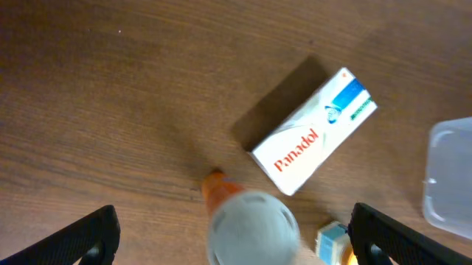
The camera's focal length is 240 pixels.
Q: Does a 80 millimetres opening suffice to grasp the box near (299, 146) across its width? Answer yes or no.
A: yes
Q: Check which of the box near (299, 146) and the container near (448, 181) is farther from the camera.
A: The container is further away.
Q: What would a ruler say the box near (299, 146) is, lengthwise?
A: It measures roughly 12.2 centimetres.
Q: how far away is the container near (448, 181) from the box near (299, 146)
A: The distance is about 16.6 centimetres.
